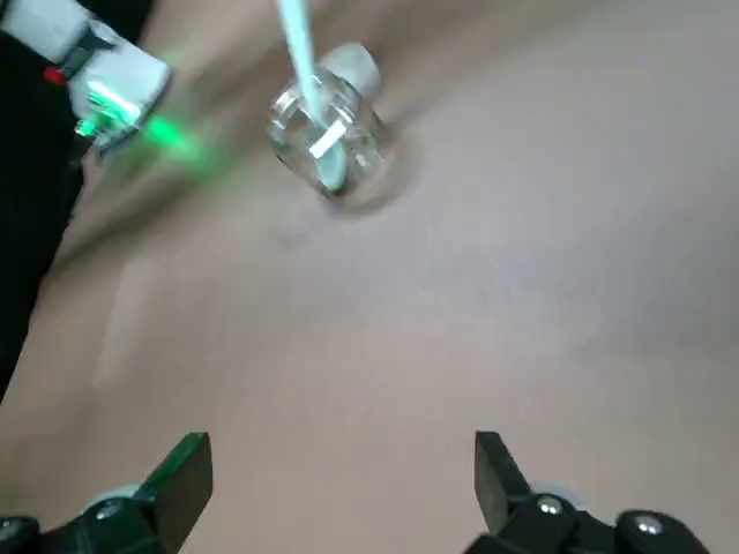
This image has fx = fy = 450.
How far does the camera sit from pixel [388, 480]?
I'd say 249 millimeters.
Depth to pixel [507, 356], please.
Close to 240 millimeters.
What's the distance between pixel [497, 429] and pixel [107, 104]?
That's roughly 870 millimeters.
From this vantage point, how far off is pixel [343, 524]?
Approximately 254 millimeters.
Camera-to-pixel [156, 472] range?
Close to 114 millimeters.
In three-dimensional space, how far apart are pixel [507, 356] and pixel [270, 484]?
That's roughly 179 millimeters.
